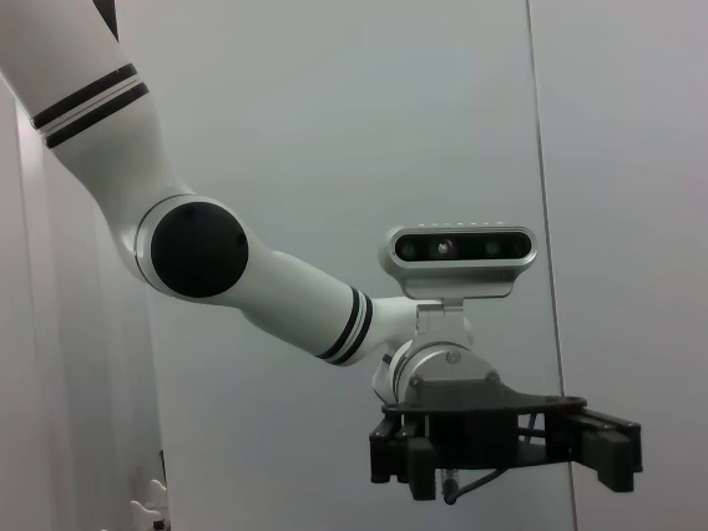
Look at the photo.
Q1. Can you measure point (x=574, y=35) to point (x=242, y=198)? Report lengths in centimetres.
A1. around 36.6 cm

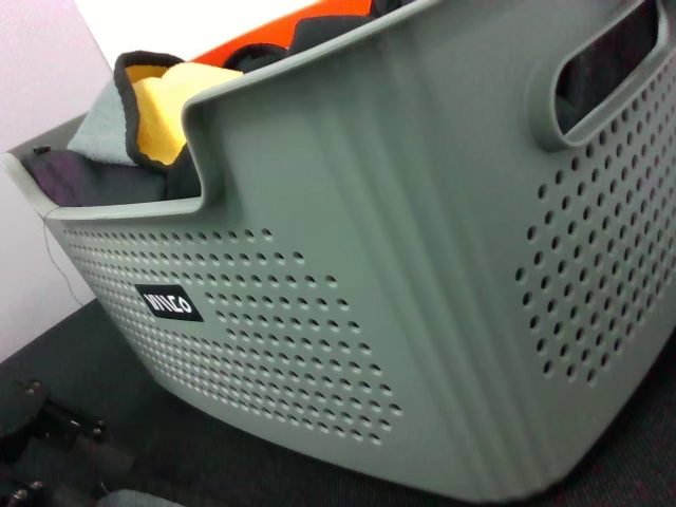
Q2. Can you measure point (x=494, y=268) to point (x=370, y=251)? Report lengths in centimetres.
A2. around 4.5 cm

